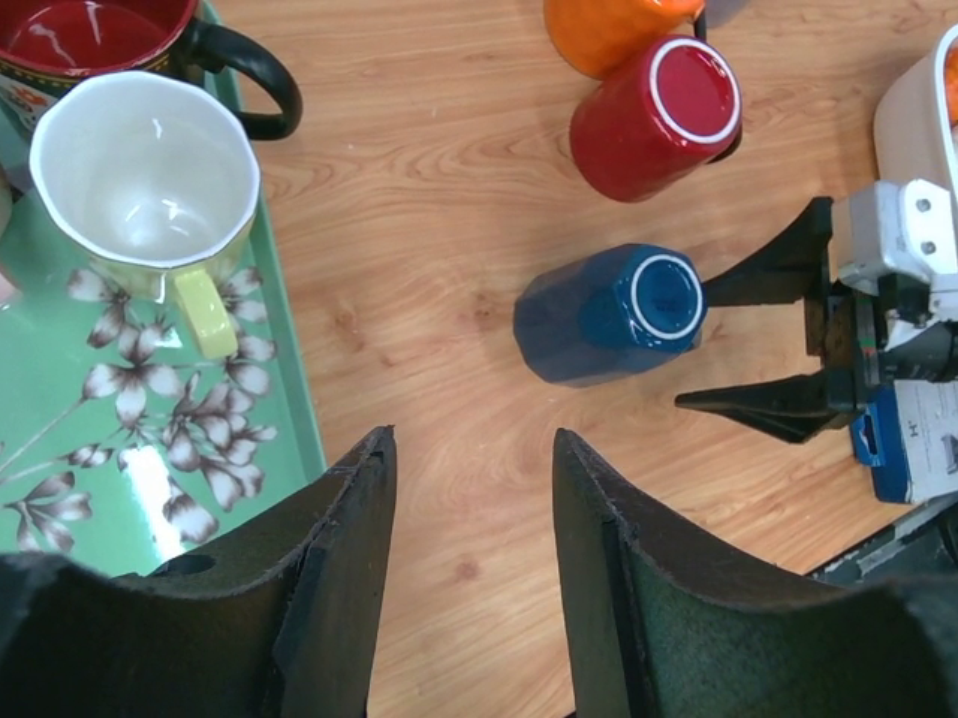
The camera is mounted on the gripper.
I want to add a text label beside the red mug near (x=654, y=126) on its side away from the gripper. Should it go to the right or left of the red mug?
right
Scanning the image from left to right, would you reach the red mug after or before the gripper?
after
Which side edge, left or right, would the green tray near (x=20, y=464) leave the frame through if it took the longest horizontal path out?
right
